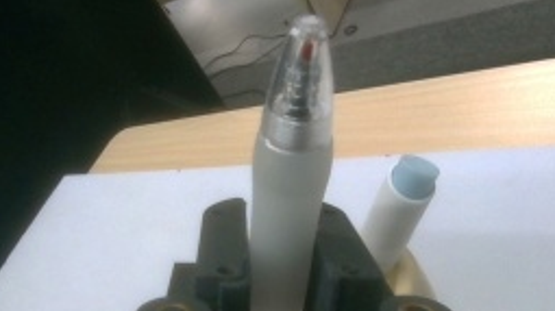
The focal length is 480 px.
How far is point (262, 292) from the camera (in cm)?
8.8
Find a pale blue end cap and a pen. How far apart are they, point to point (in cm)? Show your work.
Pale blue end cap: at (416, 172), depth ≈ 11.9 cm
Pen: at (290, 170), depth ≈ 7.3 cm
Offset in the image plane ≈ 3.8 cm
Depth offset = 11.9 - 7.3 = 4.6 cm
Distance = √(offset in the image plane² + depth offset²) = √(3.8² + 4.6²) = 6.0 cm
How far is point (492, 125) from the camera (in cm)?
31.3
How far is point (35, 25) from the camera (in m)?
1.26
